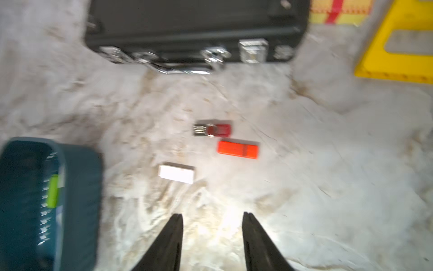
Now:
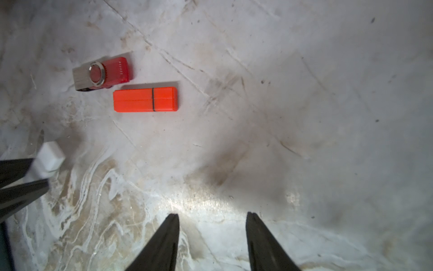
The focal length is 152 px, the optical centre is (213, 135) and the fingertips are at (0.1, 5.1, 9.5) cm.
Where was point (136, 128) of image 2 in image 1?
[227, 164]
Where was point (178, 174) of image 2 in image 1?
[250, 196]
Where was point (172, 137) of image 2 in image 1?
[250, 173]
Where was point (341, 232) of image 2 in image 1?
[353, 246]
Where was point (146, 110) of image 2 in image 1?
[238, 155]
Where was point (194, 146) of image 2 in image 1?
[264, 181]
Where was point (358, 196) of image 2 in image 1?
[363, 224]
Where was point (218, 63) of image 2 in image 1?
[285, 137]
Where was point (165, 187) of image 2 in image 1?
[240, 203]
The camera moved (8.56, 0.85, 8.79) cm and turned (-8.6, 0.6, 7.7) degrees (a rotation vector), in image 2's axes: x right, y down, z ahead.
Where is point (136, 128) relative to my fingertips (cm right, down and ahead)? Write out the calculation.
In image 1: (227, 164)
Lens distortion: small
Corrected for the turn = (227, 164) rotated by (8.6, -0.6, -7.7) degrees = (227, 139)
Disparity in x = 227 - 136 = 91 px
Pixels from centre = 227 - 213 = 14 px
Depth = (focal length * move right - pixels from centre * move ahead) / disparity = (152 * 8.56 - 14 * 8.79) / 91 = (1301.12 - 123.06) / 91 = 1178.06 / 91 = 12.9 cm
Right of the camera = (x - centre x) * depth / focal length = (136 - 213) * 12.9 / 152 = -6.5 cm
Down from the camera = (y - centre y) * depth / focal length = (128 - 135) * 12.9 / 152 = -0.6 cm
Offset = (right, down, depth) - fingertips = (-6.5, -0.6, 12.9) - (0.1, 5.1, 9.5) = (-6.6, -5.7, 3.4) cm
Between the fingers? no
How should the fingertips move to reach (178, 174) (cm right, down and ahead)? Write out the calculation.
In image 1: (250, 196)
Lens distortion: small
Corrected for the turn = (250, 196) rotated by (8.6, -0.6, -7.7) degrees = (253, 166)
Disparity in x = 253 - 178 = 75 px
Pixels from centre = 253 - 213 = 40 px
Depth = (focal length * move right - pixels from centre * move ahead) / disparity = (152 * 8.56 - 40 * 8.79) / 75 = (1301.12 - 351.6) / 75 = 949.52 / 75 = 12.7 cm
Right of the camera ≈ -2.9 cm
Down from the camera ≈ 3.0 cm
Offset = (right, down, depth) - fingertips = (-2.9, 3.0, 12.7) - (0.1, 5.1, 9.5) = (-3.0, -2.1, 3.2) cm
Between the fingers? no
